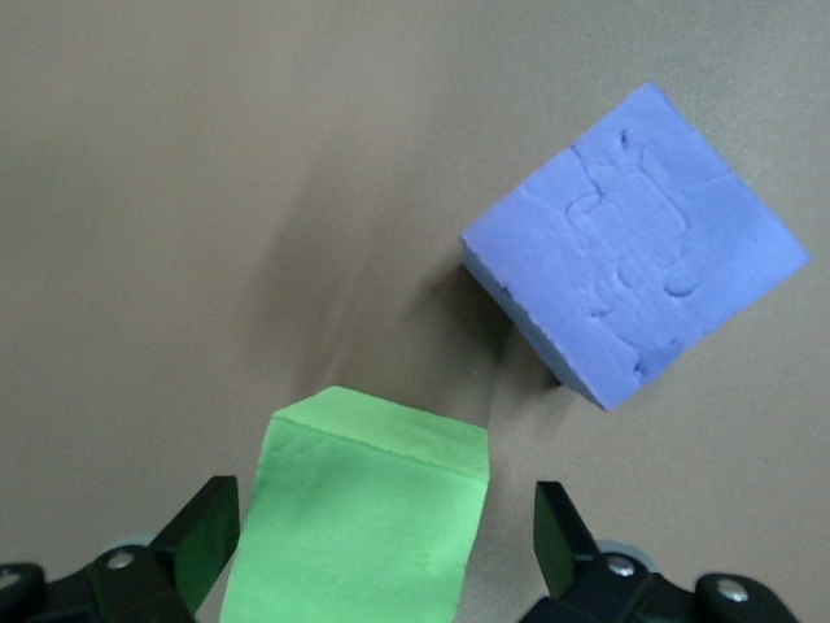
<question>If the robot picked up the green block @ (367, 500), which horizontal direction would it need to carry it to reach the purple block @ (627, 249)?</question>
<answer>Right</answer>
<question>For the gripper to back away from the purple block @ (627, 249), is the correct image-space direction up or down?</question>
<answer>Down</answer>
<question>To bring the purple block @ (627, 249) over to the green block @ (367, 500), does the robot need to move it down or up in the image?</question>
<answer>Down</answer>
